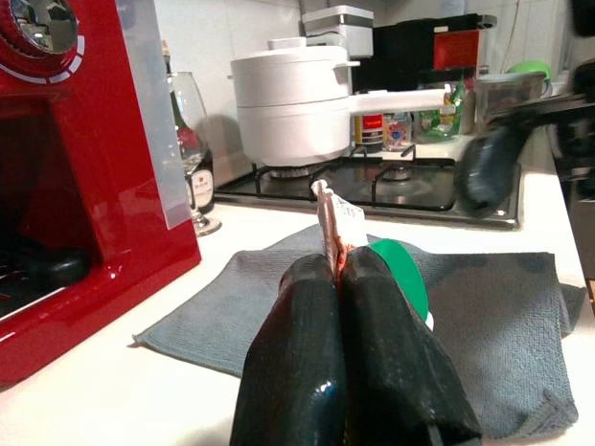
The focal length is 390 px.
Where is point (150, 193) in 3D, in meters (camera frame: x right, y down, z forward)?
(-0.135, -0.026, 0.361)

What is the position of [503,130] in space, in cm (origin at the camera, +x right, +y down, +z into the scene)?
(9.0, -4.0, 17.0)

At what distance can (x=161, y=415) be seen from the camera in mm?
241

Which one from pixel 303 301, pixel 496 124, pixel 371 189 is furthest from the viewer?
pixel 371 189

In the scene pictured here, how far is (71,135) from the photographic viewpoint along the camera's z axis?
293 millimetres

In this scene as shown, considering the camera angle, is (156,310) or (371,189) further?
(371,189)

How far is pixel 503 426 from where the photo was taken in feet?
0.674

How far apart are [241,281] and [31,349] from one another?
0.172m

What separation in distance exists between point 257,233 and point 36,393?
276 mm

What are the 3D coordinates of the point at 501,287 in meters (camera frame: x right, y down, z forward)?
(0.160, 0.051, 0.303)

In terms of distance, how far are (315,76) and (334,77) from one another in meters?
0.038

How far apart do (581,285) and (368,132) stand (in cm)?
59.8

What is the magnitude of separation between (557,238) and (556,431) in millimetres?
246

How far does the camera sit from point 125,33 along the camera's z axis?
318 mm

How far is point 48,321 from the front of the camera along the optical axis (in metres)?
0.294

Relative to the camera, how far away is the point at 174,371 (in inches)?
10.97

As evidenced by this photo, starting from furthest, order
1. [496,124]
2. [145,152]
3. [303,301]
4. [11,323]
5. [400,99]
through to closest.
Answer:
[400,99] > [145,152] > [11,323] > [496,124] > [303,301]

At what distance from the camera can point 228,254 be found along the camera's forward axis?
1.466ft

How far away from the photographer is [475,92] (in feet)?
2.970

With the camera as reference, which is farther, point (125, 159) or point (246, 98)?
point (246, 98)

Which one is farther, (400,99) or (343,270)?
(400,99)

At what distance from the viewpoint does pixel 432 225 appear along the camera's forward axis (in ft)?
1.465

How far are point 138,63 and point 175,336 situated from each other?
23.1 cm
